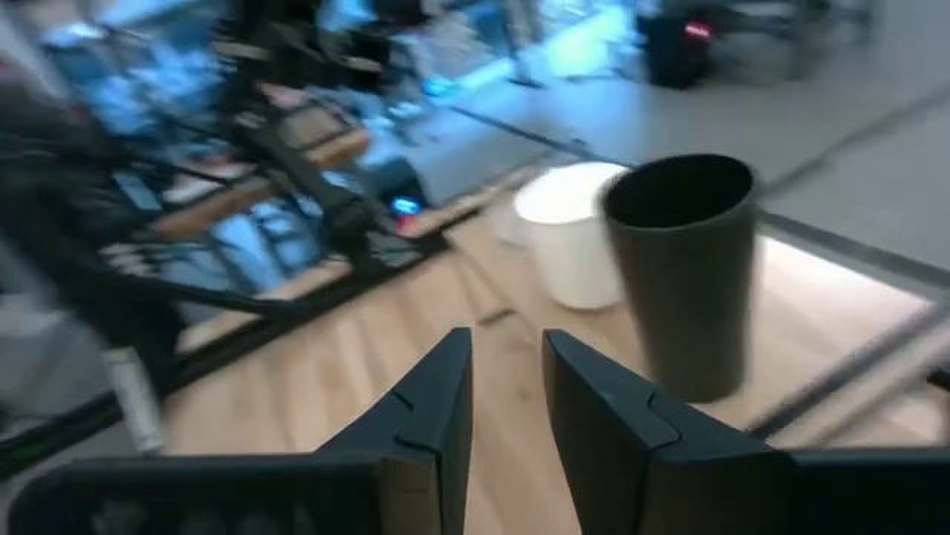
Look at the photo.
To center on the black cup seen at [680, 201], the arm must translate right.
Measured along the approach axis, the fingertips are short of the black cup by seventeen centimetres.
